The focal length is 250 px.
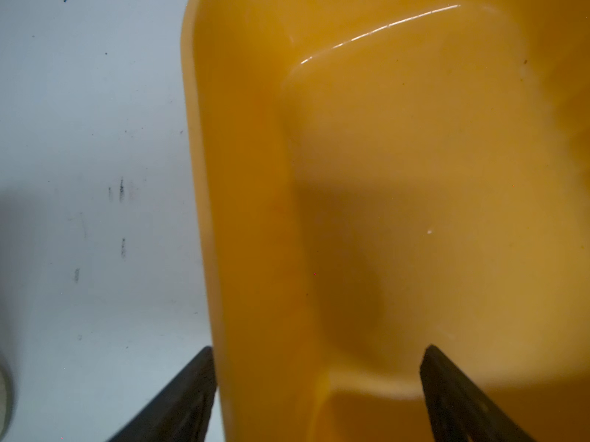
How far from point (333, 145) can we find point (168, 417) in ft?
0.399

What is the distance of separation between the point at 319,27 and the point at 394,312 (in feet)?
0.471

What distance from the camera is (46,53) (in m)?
0.223

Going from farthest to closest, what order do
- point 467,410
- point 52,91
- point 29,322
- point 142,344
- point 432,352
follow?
point 52,91, point 29,322, point 142,344, point 432,352, point 467,410

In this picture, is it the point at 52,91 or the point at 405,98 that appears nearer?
the point at 405,98

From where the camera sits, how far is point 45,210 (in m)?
0.200

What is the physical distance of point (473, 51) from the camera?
0.119m

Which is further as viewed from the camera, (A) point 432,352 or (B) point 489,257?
(B) point 489,257

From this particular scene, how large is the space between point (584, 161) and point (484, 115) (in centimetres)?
4.4

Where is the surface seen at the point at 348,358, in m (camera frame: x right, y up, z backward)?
(0.026, -0.063, -0.121)

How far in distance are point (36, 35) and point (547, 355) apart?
406mm

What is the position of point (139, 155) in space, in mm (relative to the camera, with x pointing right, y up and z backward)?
(-106, 42, -182)

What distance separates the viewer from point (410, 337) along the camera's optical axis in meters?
0.114

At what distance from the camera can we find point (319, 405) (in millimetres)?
117

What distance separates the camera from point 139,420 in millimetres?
67

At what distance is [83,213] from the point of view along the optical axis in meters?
0.190

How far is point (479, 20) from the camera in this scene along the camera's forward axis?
0.389 ft

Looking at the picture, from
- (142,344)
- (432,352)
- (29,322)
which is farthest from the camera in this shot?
(29,322)

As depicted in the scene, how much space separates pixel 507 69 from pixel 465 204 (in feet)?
0.221

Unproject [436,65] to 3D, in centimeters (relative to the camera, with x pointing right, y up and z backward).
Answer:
(7.6, 7.7, -12.4)

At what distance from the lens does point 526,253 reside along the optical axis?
0.343ft

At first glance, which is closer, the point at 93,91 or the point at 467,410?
the point at 467,410

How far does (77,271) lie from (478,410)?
230mm
